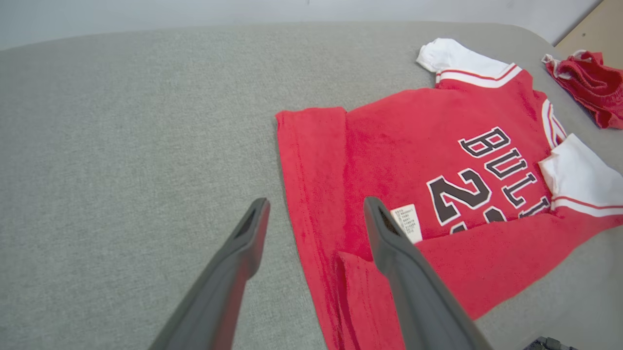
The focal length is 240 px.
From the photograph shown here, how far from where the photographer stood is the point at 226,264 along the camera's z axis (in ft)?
0.22

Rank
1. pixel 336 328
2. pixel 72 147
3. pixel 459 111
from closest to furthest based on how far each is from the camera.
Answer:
pixel 336 328, pixel 72 147, pixel 459 111

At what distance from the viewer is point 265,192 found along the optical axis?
19.3 centimetres

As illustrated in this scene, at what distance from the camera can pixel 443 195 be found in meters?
0.22

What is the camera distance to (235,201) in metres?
0.19

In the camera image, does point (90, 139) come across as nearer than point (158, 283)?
No

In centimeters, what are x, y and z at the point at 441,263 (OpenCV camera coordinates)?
(10.5, 7.7, 18.8)

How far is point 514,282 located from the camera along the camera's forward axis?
194 millimetres

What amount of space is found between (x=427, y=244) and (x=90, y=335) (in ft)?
0.79

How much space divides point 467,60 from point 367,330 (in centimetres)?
36.6

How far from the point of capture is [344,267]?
0.17 m

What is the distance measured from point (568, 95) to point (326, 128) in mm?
428

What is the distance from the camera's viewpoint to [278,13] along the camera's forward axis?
51.9 cm

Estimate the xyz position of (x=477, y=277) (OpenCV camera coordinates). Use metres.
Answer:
(0.136, 0.090, 0.189)

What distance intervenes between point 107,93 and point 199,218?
0.569ft

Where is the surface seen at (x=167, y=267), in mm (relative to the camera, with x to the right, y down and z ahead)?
(-98, 69, 161)

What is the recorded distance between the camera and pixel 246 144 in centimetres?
21.4

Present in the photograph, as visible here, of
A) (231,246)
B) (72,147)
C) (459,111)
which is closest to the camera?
(231,246)

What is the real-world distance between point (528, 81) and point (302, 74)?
0.32 metres

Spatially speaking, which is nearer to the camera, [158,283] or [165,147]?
[158,283]

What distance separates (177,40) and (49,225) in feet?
0.77

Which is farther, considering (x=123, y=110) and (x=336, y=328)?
(x=123, y=110)

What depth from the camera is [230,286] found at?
0.211 feet
